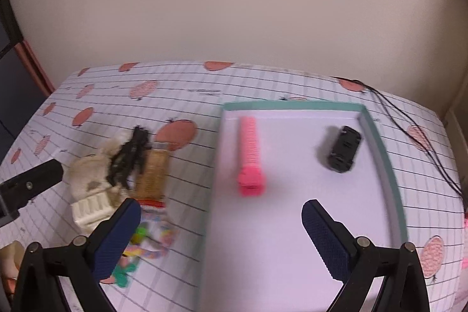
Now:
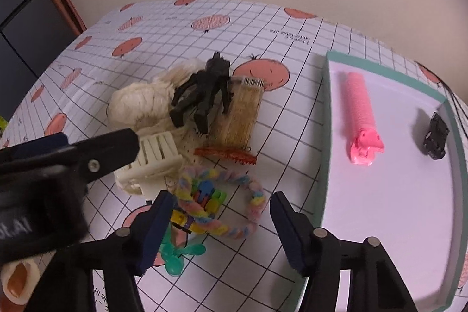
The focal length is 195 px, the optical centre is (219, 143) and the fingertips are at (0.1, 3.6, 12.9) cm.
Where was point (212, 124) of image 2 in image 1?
[134, 182]
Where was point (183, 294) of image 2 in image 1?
[132, 302]
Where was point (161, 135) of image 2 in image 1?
[99, 194]
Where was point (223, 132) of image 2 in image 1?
[141, 187]
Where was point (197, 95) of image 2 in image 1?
[122, 163]
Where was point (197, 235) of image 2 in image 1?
[134, 259]
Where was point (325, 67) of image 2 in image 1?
[222, 118]
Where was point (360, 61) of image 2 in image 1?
[257, 103]
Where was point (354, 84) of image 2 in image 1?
[244, 128]
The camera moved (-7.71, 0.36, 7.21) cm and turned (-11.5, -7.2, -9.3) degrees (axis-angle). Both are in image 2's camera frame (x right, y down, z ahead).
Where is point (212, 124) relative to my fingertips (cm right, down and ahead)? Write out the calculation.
In image 1: (134, 182)
Lens distortion: too large to triangulate
Estimated depth ≈ 17.6 cm
Right of the camera = (x − centre x) × depth / focal length = (212 − 219) × 17.6 / 195 = -0.6 cm
Down from the camera = (y − centre y) × depth / focal length = (124 − 143) × 17.6 / 195 = -1.7 cm
From the fingertips = (right, down, depth) − fingertips = (-0.6, -1.7, 17.6) − (0.1, 3.6, 12.9) = (-0.7, -5.3, 4.7) cm
Between the fingers? no
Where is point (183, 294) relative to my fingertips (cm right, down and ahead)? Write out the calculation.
In image 1: (132, 302)
Lens distortion: too large to triangulate
Estimated depth ≈ 12.9 cm
Right of the camera ≈ -3.1 cm
Down from the camera ≈ 13.0 cm
From the fingertips = (right, down, depth) − fingertips = (-3.1, 13.0, 12.9) − (0.1, 3.6, 12.9) = (-3.2, 9.4, 0.0) cm
Between the fingers? no
